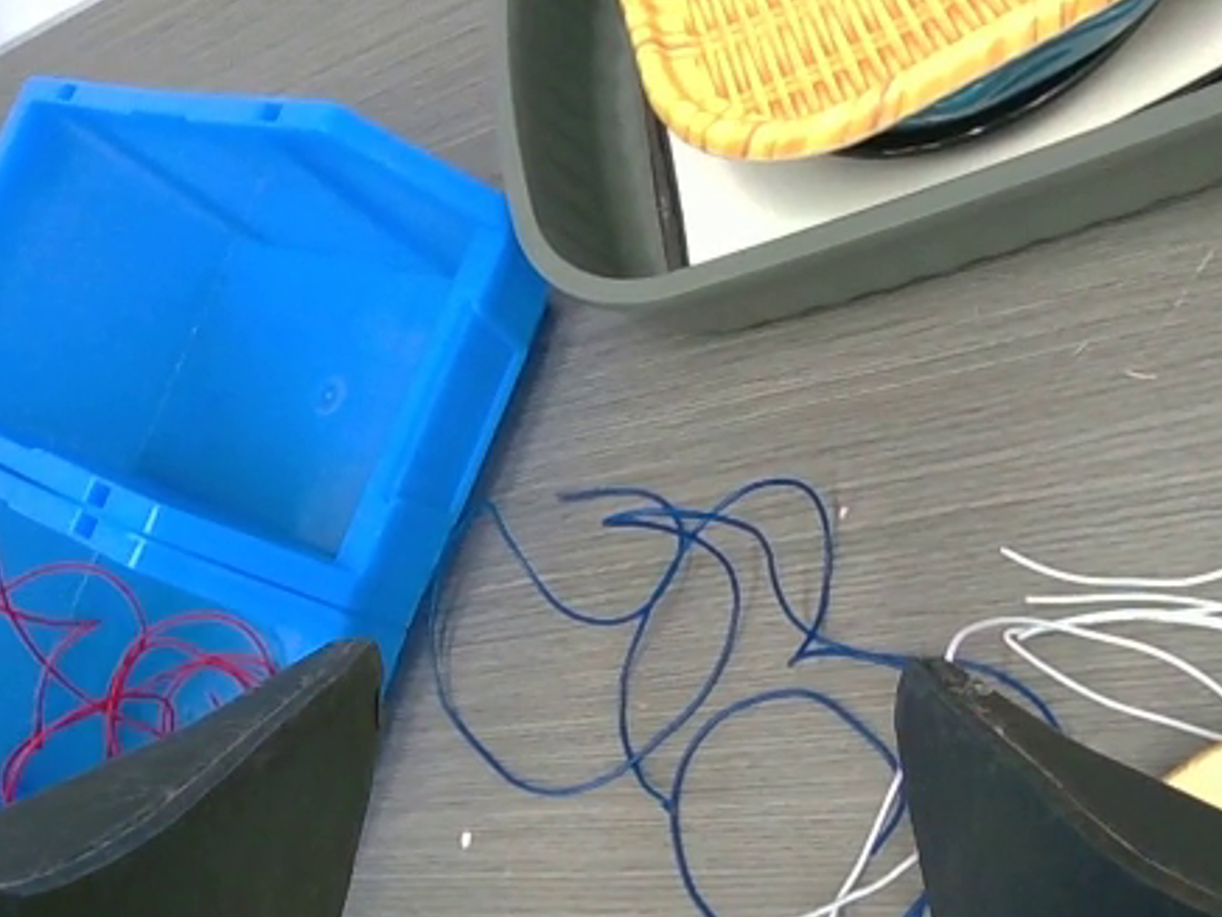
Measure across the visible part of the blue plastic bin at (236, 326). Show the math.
Physical size ≈ 15.2 cm
Edge pixels: (130, 543), (324, 105)
Size in the image = sqrt((324 - 130)^2 + (543 - 105)^2) = 479 px
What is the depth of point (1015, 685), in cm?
30.3
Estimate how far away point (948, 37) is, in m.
0.29
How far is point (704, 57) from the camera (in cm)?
32.9
